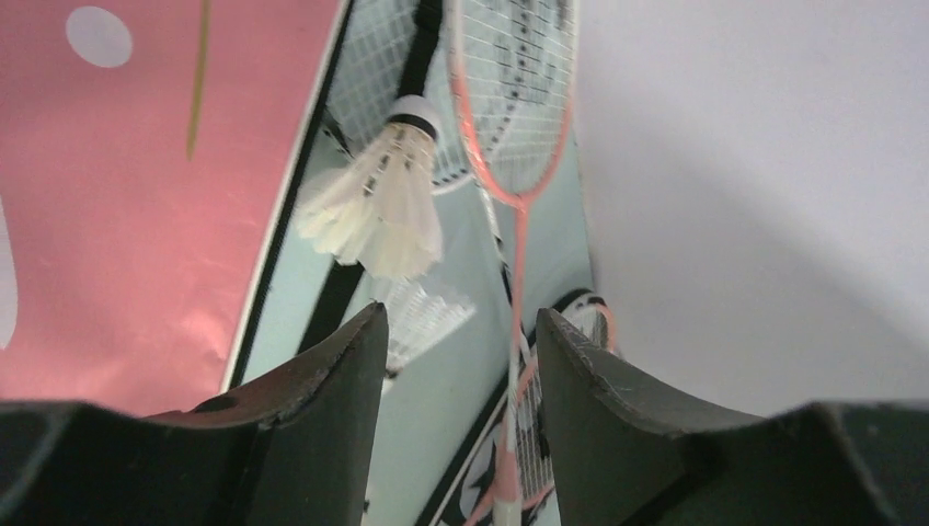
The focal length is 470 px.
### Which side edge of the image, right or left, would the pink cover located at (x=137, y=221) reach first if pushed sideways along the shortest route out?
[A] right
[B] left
[B]

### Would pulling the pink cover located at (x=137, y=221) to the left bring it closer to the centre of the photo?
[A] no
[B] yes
[A]

